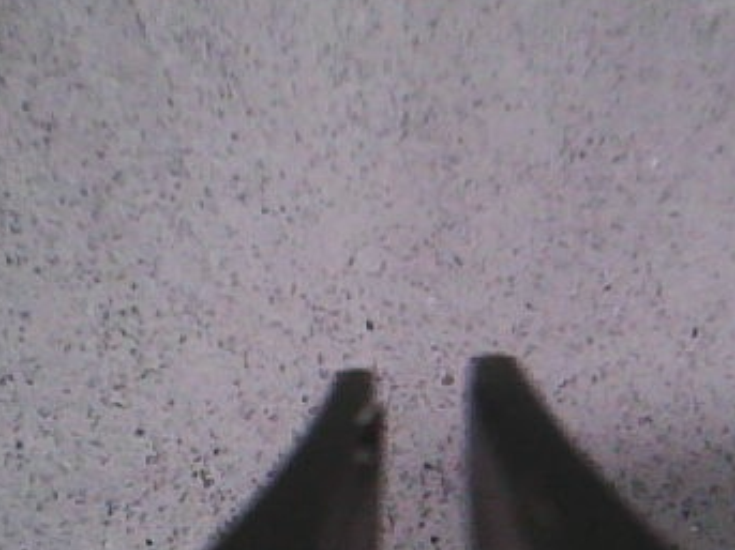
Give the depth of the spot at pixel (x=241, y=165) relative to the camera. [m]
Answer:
0.326
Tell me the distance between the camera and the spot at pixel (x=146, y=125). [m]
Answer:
0.331
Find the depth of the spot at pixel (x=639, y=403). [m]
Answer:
0.297
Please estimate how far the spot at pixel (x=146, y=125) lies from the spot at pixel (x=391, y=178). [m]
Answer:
0.078
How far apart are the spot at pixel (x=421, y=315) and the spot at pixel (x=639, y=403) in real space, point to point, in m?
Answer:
0.066
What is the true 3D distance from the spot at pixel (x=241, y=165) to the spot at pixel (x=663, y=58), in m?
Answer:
0.147
